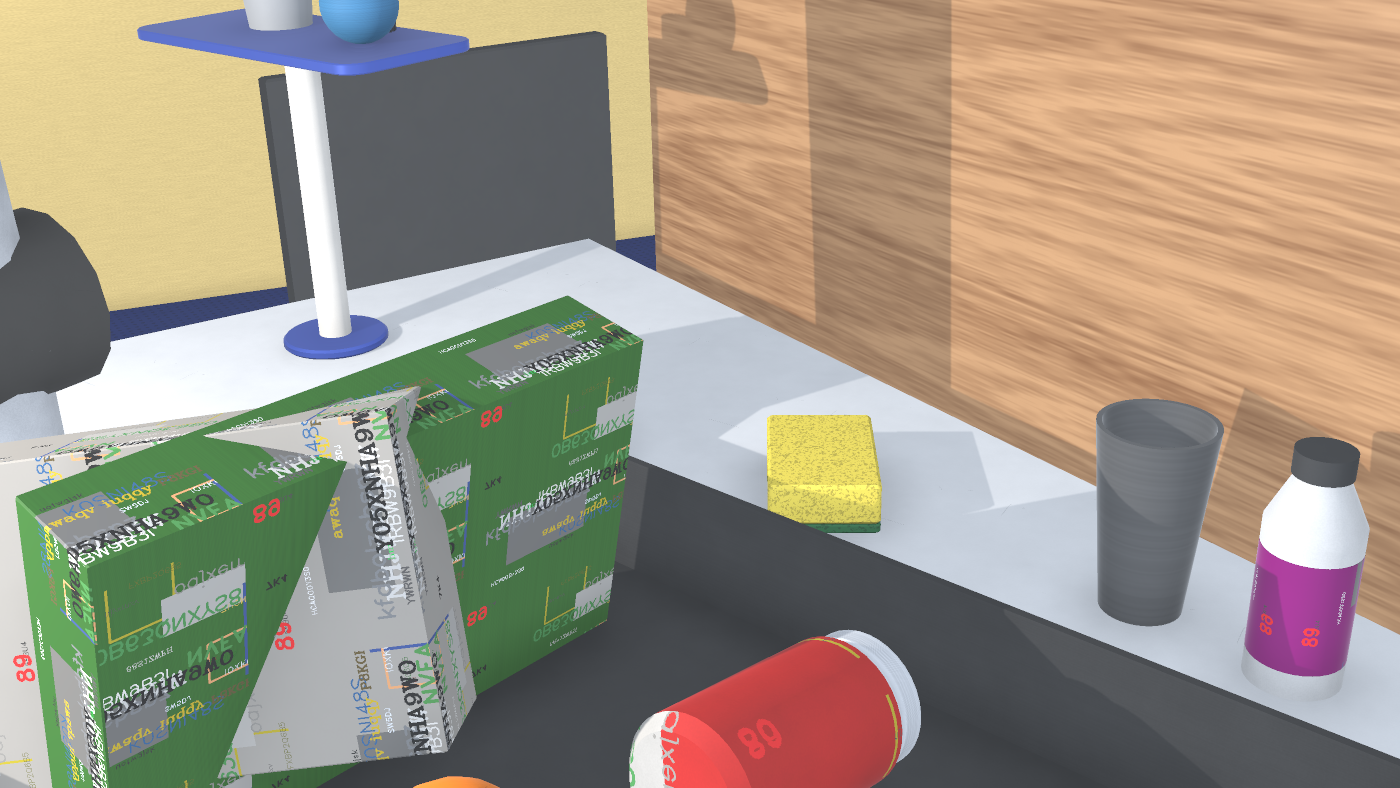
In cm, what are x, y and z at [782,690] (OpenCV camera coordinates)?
(3.3, 12.0, 61.1)

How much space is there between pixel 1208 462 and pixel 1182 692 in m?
0.17

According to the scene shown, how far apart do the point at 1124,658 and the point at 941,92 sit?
58.3 cm

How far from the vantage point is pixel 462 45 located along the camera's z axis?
1.11m

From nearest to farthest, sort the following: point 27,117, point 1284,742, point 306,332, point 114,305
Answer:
1. point 1284,742
2. point 306,332
3. point 27,117
4. point 114,305

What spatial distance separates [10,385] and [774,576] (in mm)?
421

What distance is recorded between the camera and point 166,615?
594 millimetres

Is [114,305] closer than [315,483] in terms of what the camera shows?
No

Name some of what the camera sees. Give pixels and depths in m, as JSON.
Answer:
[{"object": "bottle", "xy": [1307, 576], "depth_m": 0.739}, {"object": "box", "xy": [239, 525], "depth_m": 0.602}]

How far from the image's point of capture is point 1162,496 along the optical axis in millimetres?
793

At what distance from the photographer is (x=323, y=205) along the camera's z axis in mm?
1196

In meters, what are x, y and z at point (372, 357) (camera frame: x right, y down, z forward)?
(-0.264, -0.029, 1.220)

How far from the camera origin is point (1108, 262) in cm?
104.4

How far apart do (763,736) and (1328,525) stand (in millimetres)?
321

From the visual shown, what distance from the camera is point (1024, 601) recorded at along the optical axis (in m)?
0.86

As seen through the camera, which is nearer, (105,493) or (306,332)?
(105,493)

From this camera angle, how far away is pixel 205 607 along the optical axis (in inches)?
23.93

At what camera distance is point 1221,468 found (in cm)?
100.4
